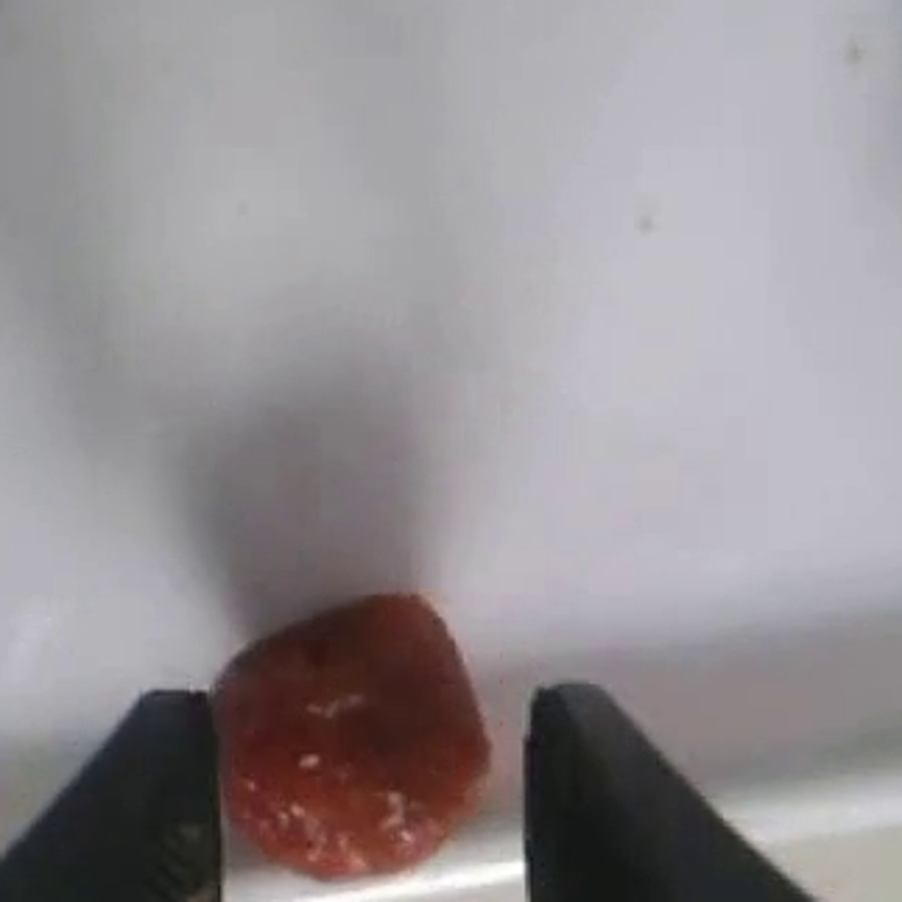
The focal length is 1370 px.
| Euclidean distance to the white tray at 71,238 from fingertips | 2.3 in |
